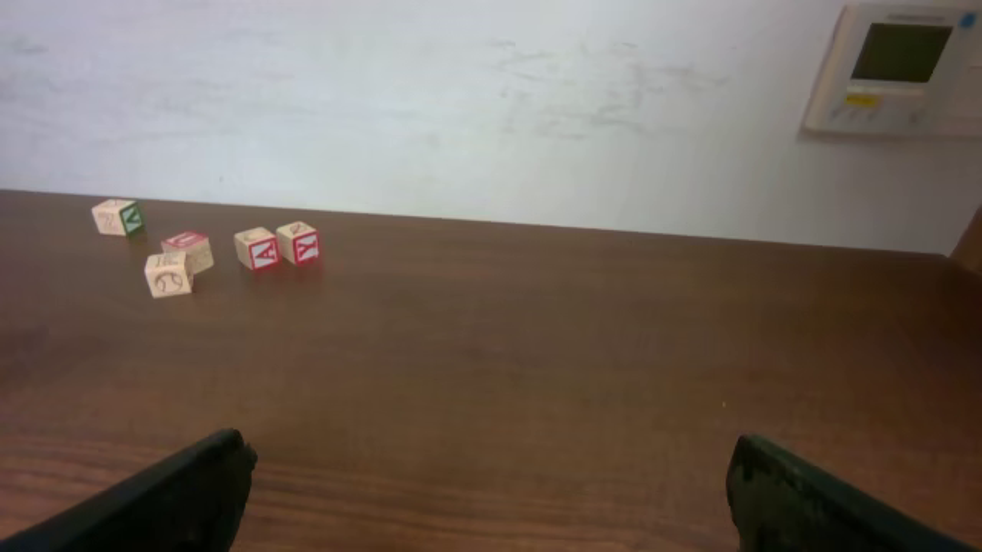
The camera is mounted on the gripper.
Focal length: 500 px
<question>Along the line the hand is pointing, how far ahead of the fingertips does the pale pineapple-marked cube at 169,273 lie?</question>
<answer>0.320 metres ahead.</answer>
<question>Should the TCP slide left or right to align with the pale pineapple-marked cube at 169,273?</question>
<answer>I'd say left.</answer>
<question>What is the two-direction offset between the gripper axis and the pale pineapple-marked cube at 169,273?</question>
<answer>It's 0.280 metres left and 0.108 metres down.</answer>
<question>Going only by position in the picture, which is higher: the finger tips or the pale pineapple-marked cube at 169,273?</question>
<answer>The pale pineapple-marked cube at 169,273 is higher in the picture.</answer>
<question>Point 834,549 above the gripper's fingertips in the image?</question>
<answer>No.</answer>
